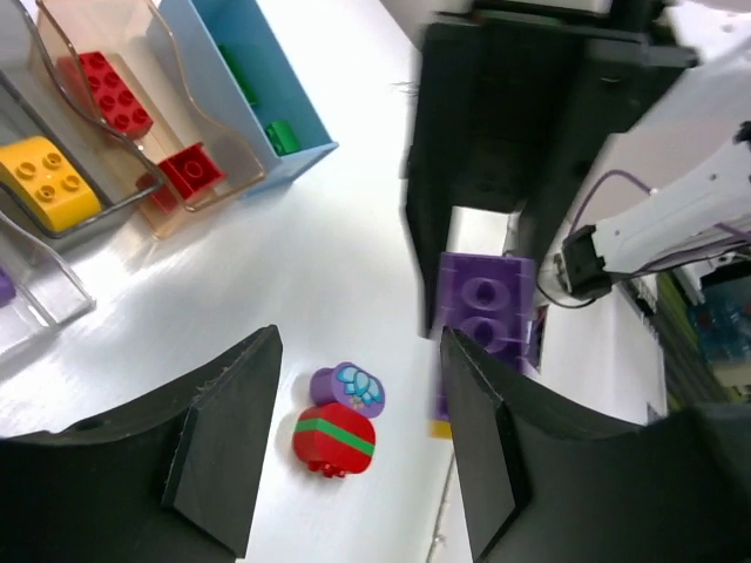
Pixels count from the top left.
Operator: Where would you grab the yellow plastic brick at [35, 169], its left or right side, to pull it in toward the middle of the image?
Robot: Right.
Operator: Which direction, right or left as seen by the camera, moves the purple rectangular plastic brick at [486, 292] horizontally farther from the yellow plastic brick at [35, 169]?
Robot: Right.
